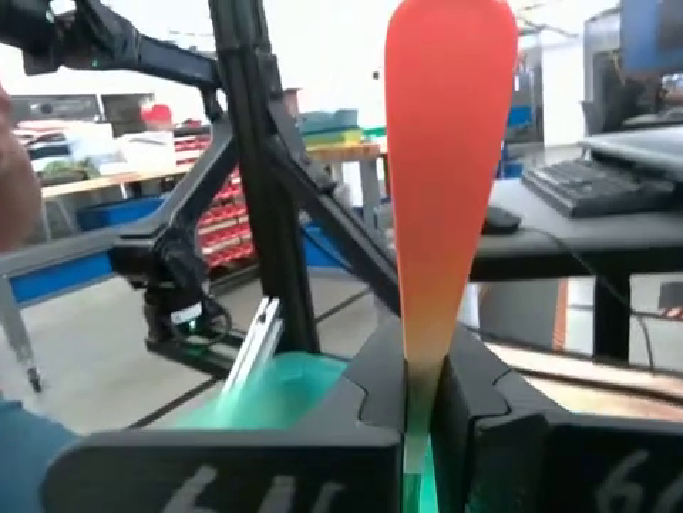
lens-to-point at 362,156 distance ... 1.76 metres.
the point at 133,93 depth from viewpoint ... 3.09 metres.
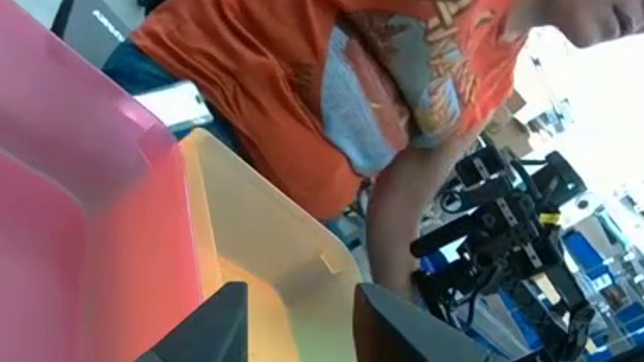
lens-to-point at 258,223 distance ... 0.39 metres.
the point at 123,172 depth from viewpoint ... 0.28 metres.
